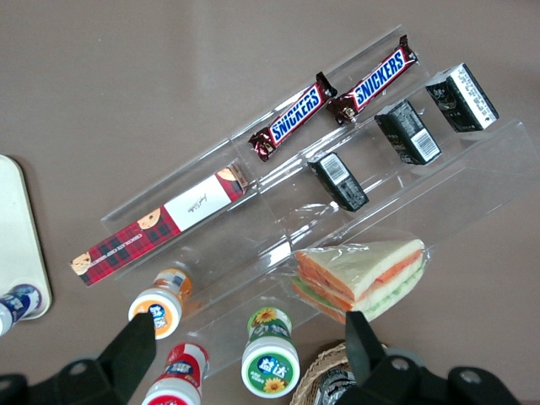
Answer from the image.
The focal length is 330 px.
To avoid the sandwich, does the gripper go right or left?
Left
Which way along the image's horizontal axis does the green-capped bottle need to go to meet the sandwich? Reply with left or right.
Right
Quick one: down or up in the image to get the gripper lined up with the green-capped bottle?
Down
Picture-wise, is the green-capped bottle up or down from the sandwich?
Down
